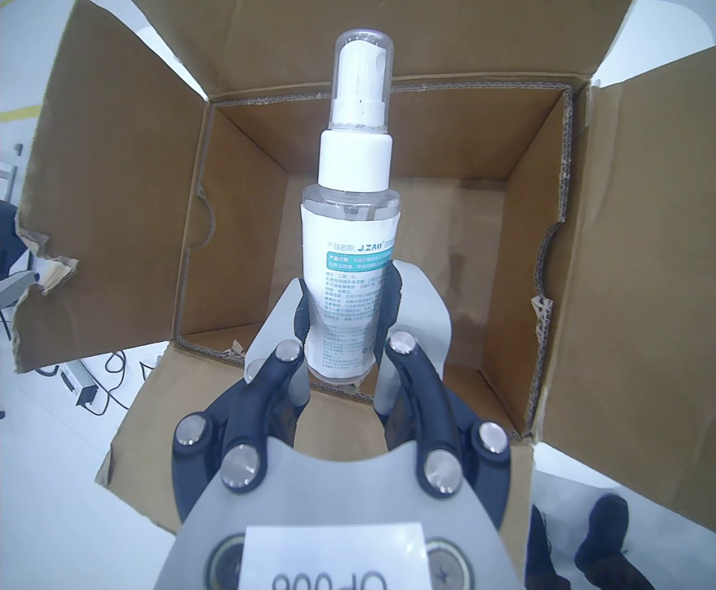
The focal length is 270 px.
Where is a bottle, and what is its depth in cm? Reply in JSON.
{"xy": [351, 212], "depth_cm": 9.7}
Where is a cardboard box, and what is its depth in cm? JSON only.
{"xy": [557, 218], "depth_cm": 16.4}
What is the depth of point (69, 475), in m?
1.386
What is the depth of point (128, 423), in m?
0.208
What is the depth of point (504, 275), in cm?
26.9
